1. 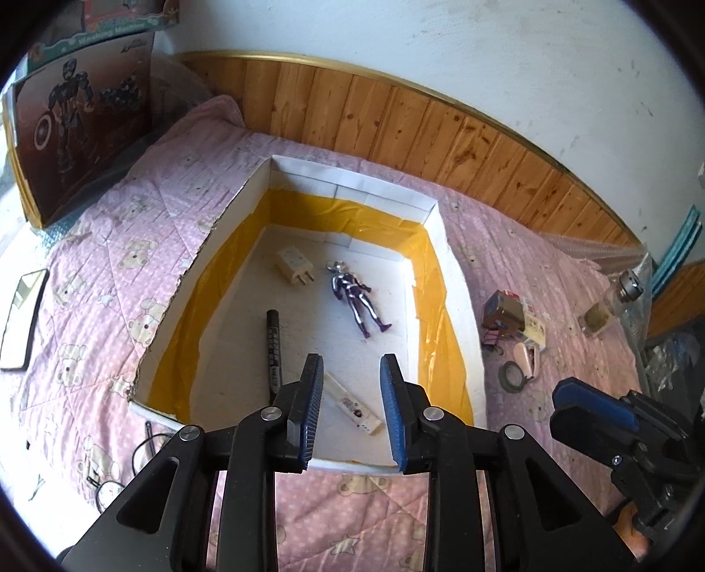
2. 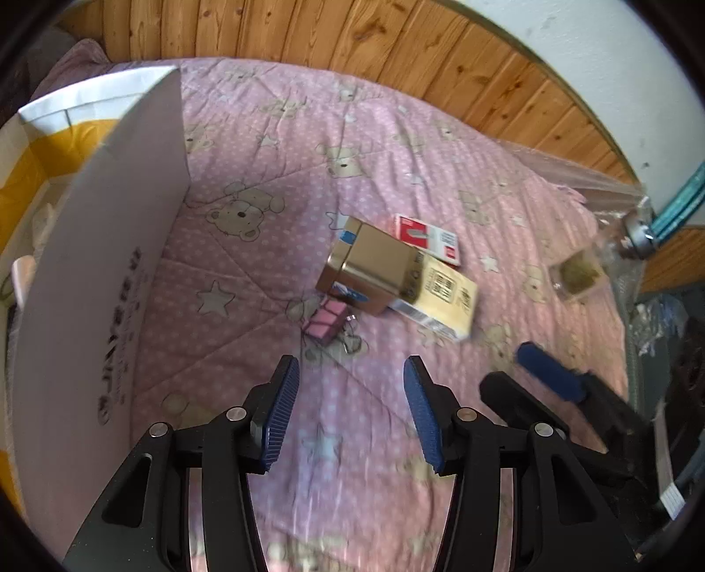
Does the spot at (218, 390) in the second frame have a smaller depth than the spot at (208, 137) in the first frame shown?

yes

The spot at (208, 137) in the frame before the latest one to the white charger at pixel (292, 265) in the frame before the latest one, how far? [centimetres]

roughly 46.8cm

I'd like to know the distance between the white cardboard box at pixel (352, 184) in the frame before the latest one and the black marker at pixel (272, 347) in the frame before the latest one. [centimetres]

roughly 21.5cm

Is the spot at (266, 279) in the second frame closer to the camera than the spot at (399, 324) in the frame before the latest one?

yes

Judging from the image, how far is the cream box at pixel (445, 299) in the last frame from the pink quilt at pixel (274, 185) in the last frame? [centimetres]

roughly 18.4cm

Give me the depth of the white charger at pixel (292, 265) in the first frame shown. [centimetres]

roughly 32.8cm

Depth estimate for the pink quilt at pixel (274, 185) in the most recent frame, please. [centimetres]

roughly 23.5cm

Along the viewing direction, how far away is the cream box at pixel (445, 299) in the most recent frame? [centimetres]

roughly 21.0cm

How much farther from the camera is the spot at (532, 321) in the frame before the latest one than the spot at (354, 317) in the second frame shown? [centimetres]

16.9cm

